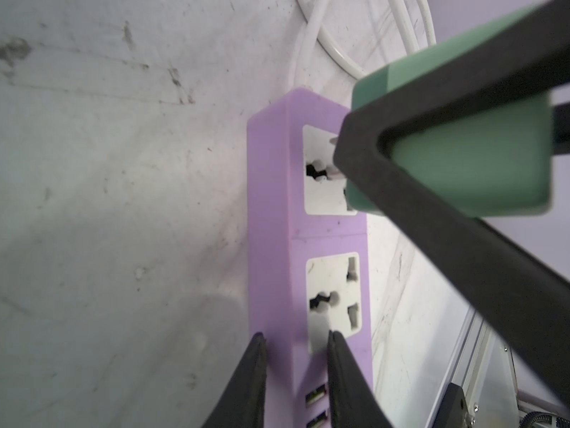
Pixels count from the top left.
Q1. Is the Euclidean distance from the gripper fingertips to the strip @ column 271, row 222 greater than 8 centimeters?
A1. no

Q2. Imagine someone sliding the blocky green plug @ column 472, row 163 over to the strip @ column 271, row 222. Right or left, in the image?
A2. left

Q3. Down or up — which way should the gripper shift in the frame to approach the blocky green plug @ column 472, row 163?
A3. up

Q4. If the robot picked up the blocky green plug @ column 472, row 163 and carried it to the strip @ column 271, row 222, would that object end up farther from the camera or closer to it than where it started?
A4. farther

